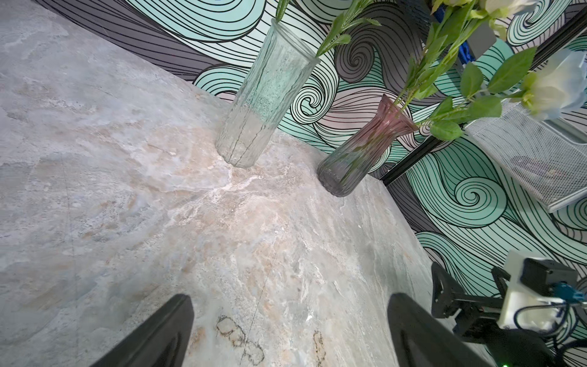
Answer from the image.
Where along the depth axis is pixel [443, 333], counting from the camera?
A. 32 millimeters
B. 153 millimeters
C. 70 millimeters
C. 70 millimeters
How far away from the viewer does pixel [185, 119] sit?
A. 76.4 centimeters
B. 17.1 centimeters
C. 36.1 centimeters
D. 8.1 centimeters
C. 36.1 centimeters
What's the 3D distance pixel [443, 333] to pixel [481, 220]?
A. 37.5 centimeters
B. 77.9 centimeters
B. 77.9 centimeters
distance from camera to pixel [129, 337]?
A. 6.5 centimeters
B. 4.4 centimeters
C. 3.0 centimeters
A. 6.5 centimeters
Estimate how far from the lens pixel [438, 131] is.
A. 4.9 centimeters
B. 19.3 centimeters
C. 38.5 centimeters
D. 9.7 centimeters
C. 38.5 centimeters
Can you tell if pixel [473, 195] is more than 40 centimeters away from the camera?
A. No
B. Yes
B. Yes
